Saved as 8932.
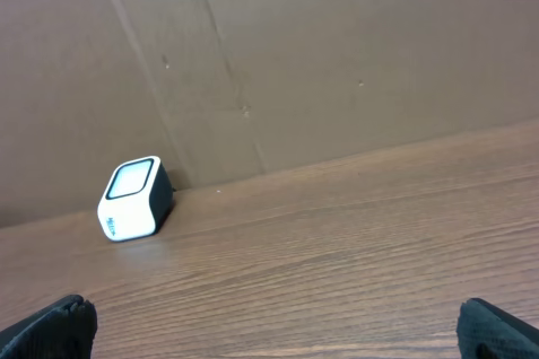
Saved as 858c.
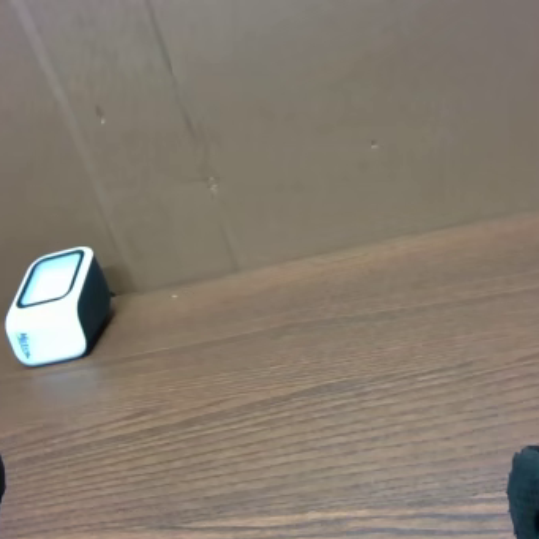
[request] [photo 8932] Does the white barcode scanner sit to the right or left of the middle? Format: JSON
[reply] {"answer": "left"}
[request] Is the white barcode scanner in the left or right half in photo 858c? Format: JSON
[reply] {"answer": "left"}
